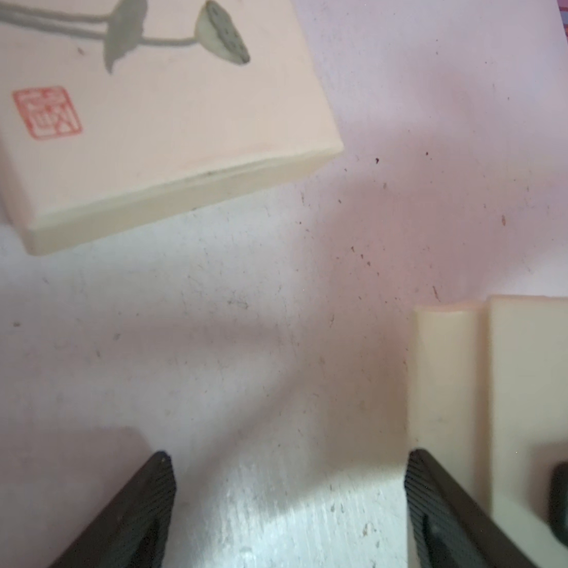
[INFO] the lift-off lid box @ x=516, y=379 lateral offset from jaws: 2.2 inches right
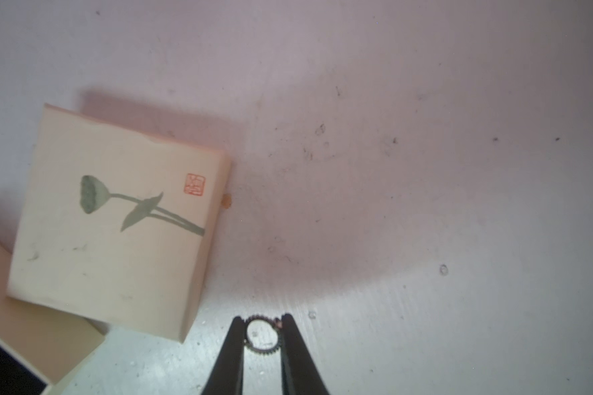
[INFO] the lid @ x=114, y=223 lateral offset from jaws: 2.8 inches left
